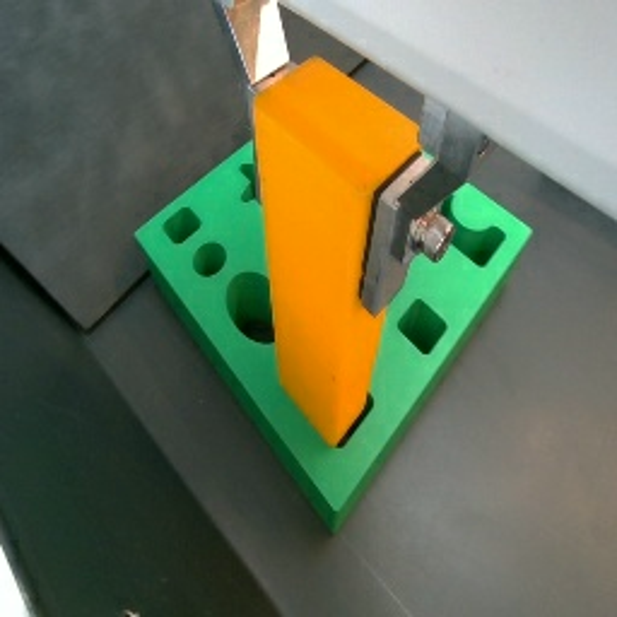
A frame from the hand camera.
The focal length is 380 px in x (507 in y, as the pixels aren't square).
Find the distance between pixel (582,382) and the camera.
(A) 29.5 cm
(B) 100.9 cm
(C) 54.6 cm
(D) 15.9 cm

(A)

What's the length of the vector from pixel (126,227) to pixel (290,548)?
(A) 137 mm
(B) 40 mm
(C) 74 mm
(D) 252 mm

(D)

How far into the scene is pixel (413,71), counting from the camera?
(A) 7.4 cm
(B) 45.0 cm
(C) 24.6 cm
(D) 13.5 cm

(A)

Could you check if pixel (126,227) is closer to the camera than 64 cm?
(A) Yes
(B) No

(A)

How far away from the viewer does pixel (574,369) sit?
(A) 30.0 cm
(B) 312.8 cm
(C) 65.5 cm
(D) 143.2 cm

(A)

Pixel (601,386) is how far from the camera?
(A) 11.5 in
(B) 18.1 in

(A)

